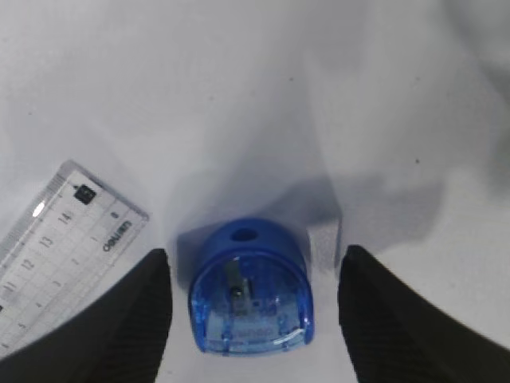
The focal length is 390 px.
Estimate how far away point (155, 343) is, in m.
0.102
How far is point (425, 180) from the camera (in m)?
0.119
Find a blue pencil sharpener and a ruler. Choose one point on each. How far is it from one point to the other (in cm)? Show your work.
Blue pencil sharpener: at (252, 302), depth ≈ 11.3 cm
Ruler: at (72, 234), depth ≈ 12.4 cm
Gap in the image plane ≈ 5.9 cm
Depth gap = 12.4 - 11.3 = 1.1 cm
Straight-line distance = √(gap in the image plane² + depth gap²) = √(5.9² + 1.1²) = 6.0 cm
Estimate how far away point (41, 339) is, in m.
0.073
